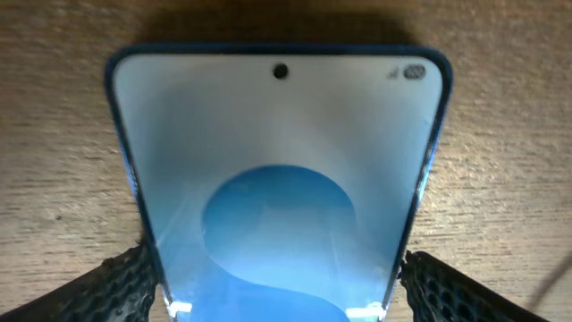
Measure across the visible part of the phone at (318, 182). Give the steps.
Physical size ≈ 7.5 cm
Edge pixels: (130, 182), (424, 182)
Apparent size = 424 - 130 = 294 px
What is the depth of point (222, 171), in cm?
7.0
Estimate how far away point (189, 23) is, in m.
0.064
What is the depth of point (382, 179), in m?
0.073
